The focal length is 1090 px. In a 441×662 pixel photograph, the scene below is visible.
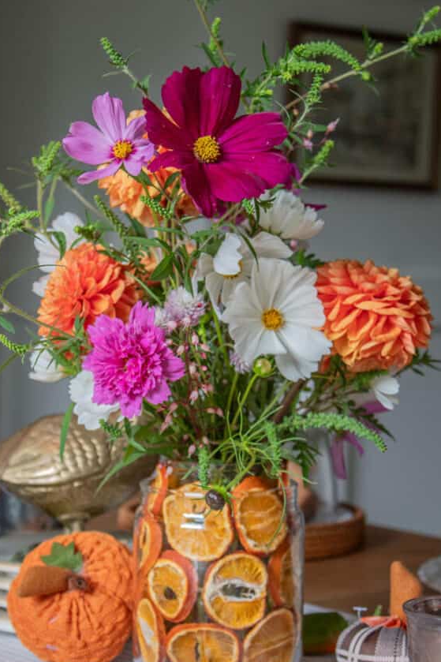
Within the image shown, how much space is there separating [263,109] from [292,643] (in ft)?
1.31

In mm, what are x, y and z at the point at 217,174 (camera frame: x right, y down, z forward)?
(-2, -102, 708)

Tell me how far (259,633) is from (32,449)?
0.33 metres

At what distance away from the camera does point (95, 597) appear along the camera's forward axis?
0.85m

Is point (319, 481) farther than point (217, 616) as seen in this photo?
Yes

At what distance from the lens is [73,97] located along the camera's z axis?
3.17 metres

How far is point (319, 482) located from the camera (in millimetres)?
1309

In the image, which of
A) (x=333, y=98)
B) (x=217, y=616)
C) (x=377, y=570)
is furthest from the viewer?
(x=333, y=98)

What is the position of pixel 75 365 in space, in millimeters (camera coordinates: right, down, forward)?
(-106, 25, 791)

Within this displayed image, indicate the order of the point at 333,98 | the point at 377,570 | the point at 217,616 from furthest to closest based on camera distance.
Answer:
1. the point at 333,98
2. the point at 377,570
3. the point at 217,616

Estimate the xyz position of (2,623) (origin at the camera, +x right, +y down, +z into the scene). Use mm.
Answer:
(-190, 255, 942)

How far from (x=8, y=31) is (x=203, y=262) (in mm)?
2741

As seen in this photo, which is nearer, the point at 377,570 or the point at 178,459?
the point at 178,459

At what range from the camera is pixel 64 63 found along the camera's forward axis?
10.5ft

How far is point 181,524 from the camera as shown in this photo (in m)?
0.80

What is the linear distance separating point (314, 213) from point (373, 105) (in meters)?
2.37

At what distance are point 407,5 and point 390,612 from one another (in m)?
2.62

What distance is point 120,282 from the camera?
789 mm

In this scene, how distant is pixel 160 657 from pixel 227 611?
0.23 feet

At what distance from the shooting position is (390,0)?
3.11 m

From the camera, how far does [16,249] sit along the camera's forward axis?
10.7 feet

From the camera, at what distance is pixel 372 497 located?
3237mm

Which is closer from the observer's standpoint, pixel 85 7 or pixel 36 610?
pixel 36 610
